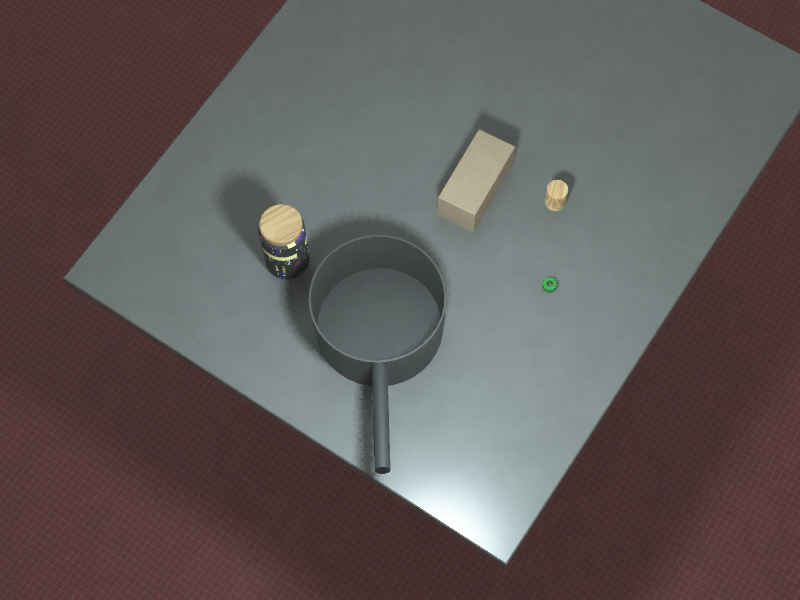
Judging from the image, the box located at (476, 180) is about 0.15 meters long.
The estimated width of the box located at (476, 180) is 0.07 meters.
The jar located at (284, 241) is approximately 0.06 meters in width.
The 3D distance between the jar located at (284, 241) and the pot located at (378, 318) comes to 0.20 meters.
